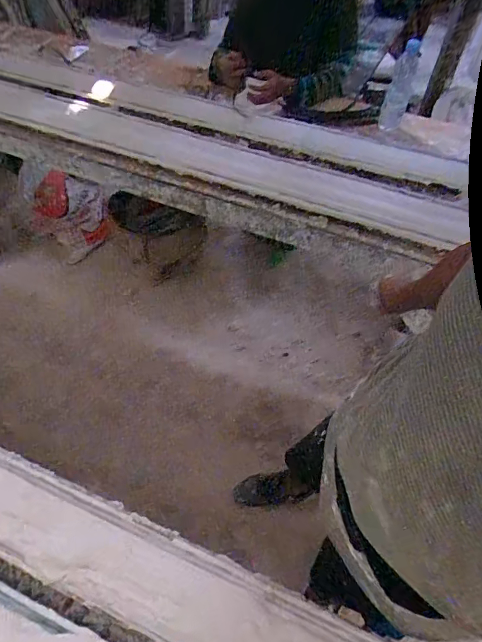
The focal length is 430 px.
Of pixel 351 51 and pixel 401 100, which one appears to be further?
pixel 351 51

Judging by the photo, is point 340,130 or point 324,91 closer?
point 340,130

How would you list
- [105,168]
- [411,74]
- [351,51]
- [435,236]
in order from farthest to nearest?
[351,51] > [105,168] > [411,74] > [435,236]

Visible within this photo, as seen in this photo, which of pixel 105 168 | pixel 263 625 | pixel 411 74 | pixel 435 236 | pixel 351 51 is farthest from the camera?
pixel 351 51

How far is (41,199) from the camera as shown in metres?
1.51

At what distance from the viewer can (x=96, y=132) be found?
1233mm

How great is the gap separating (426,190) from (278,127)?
0.46 m

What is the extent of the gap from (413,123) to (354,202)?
0.46 meters

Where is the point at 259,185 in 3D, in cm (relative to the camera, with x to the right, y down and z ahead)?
(4.5, -33.4, 105.7)

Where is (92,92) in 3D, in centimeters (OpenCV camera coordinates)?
(-48.3, -74.3, 139.9)

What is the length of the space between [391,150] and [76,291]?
1.28 metres

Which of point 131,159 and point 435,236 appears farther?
point 131,159

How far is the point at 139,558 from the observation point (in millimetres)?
615

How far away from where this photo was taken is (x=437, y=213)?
1034 millimetres

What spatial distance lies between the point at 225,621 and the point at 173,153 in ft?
3.50

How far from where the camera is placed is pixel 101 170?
4.320ft

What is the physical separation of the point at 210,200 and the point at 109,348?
858mm

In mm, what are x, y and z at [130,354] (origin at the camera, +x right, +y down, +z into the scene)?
(-453, 139, 1771)

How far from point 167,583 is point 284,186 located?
87.6cm

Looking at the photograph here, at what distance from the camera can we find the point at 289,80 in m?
1.44

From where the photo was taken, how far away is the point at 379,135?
4.276 feet

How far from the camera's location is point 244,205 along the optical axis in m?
1.13

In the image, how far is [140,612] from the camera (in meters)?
0.58
